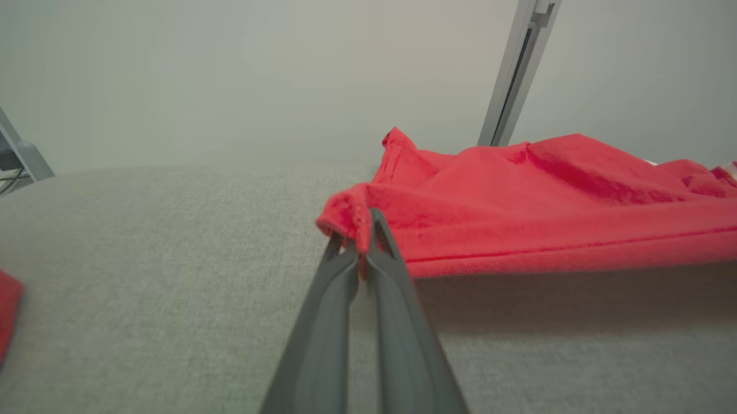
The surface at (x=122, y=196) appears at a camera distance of 9.3 in.
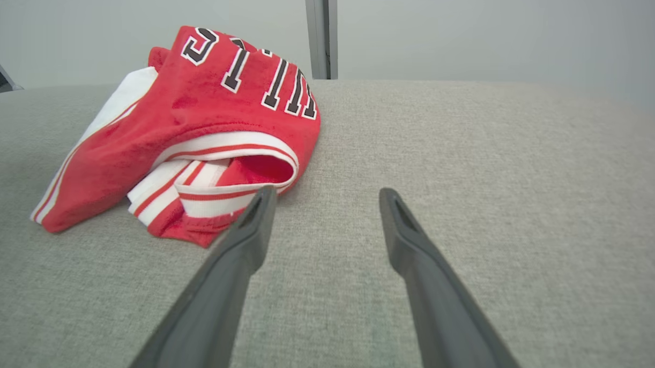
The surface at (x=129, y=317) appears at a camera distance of 5.0 in.
